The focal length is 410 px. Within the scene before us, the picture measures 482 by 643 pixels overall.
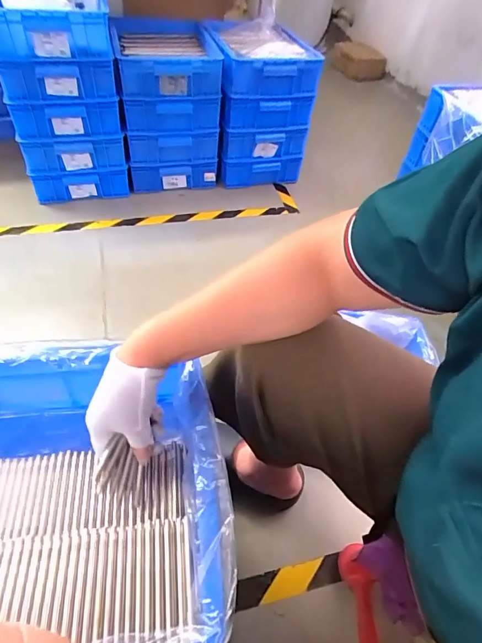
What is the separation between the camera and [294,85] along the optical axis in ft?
4.112

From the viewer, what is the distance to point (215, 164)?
1.382 m

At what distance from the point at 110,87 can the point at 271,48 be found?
494mm

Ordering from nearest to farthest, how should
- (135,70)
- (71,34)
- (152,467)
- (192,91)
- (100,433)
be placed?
(100,433) < (152,467) < (71,34) < (135,70) < (192,91)

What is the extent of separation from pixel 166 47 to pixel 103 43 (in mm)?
470

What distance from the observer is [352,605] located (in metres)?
0.675

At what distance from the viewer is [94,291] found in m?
1.163

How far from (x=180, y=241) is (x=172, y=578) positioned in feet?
3.256

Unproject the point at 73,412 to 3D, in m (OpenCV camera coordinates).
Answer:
(-0.211, 0.114, 0.518)

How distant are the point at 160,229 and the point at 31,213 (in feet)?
1.301

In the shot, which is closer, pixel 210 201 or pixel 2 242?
pixel 2 242

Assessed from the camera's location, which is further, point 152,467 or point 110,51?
point 110,51

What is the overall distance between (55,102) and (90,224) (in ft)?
1.054

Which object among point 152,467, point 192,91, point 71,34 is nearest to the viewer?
point 152,467

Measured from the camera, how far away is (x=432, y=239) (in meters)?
0.259

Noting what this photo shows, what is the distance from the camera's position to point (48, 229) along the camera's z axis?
1.176 meters

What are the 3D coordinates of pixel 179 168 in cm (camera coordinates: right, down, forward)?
(-19.9, -49.4, 132.9)

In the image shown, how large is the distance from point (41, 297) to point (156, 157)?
54.9 centimetres

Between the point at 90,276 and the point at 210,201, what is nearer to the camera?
the point at 90,276

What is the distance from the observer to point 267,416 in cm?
44.5

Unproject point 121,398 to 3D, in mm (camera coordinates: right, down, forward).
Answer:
(-110, 72, 380)

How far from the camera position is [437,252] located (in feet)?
0.852

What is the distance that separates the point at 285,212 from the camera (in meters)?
1.398
